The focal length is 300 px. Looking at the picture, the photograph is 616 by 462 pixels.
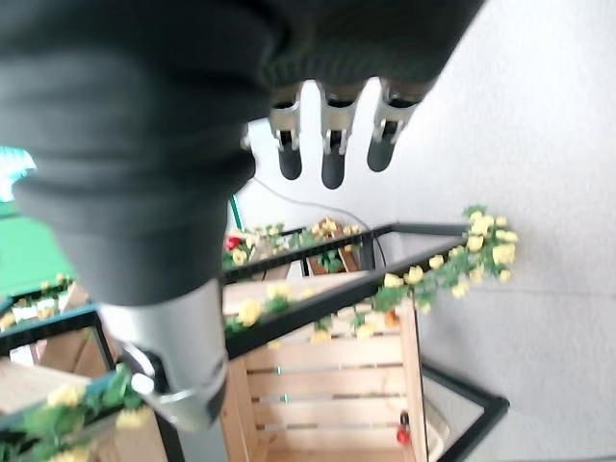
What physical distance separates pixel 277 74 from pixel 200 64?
2.4 cm

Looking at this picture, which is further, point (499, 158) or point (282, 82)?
point (499, 158)

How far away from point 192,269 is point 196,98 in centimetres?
3.5

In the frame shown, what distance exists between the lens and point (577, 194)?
64.7 cm

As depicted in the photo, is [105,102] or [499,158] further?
[499,158]

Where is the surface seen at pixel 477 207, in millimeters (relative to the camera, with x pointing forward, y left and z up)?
(829, -500, 103)

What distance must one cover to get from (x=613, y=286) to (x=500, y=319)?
0.268 meters

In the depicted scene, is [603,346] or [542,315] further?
[542,315]

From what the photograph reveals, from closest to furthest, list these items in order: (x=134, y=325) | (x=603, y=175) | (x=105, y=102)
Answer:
1. (x=105, y=102)
2. (x=134, y=325)
3. (x=603, y=175)

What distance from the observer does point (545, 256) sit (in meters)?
0.726

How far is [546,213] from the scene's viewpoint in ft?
2.310

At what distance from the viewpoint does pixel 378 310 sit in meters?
0.521

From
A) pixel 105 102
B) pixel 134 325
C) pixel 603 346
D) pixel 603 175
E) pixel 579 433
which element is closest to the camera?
pixel 105 102

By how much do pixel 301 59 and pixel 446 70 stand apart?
3.164ft

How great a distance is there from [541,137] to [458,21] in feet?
2.686

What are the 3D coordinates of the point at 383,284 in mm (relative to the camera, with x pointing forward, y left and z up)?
(532, -157, -68)

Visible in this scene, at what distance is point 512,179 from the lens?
0.747m

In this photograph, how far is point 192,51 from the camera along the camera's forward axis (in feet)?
0.159

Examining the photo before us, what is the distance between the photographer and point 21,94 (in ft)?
0.155

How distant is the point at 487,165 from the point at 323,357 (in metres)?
0.645

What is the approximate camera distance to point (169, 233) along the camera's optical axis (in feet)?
0.200

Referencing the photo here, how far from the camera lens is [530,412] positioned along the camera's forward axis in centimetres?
82.5

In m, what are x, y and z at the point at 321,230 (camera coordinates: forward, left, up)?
(1.145, -0.107, 0.057)
